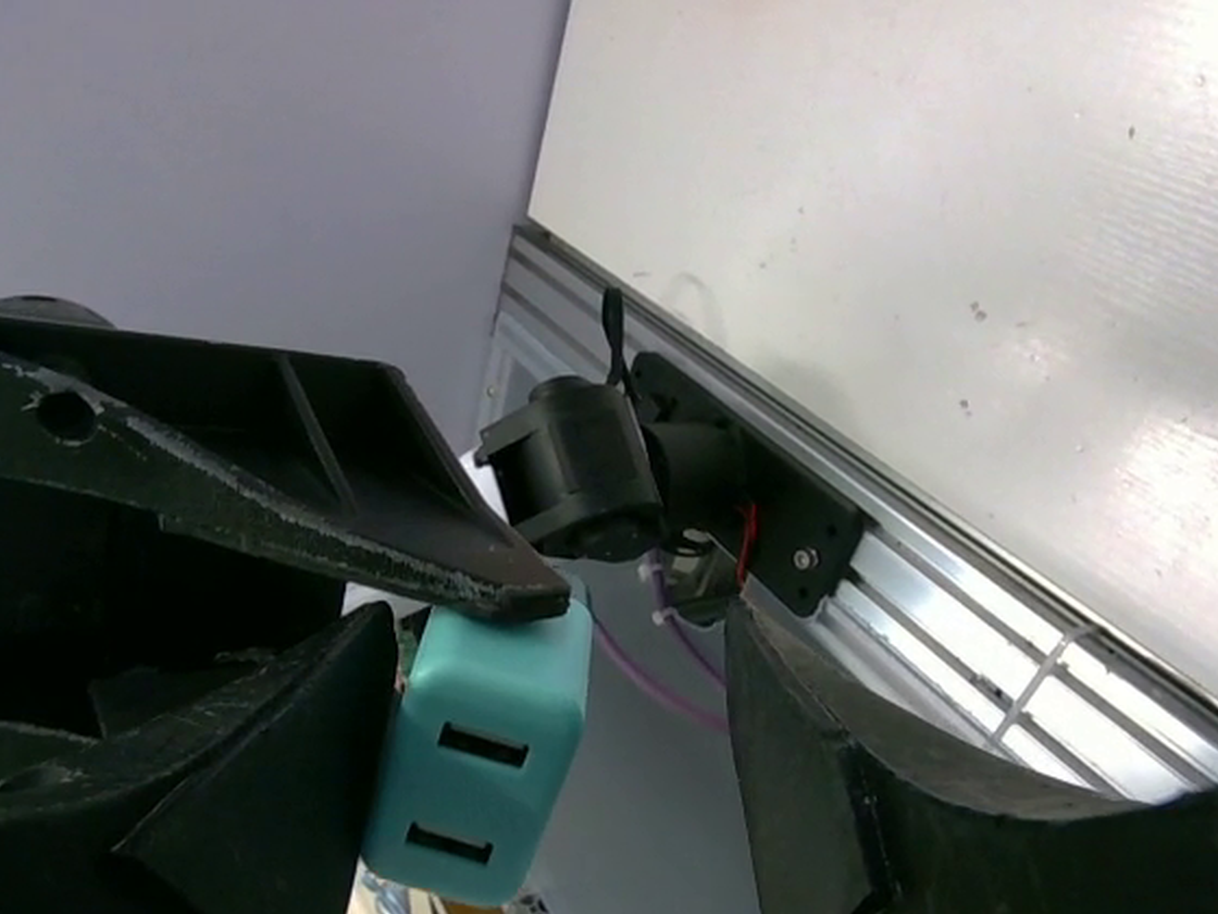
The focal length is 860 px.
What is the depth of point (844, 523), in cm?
42.7
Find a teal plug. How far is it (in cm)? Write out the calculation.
Pixel: (490, 719)
Opposite edges: (433, 890), (521, 625)
Size in pixels = √((521 - 433)² + (890 - 625)²) = 279 px
Physical size ≈ 4.0 cm
Distance = focal length × physical size / size in pixels = 860 × 4.0 / 279 = 12.3 cm
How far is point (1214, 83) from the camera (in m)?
0.288
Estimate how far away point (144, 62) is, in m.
0.501
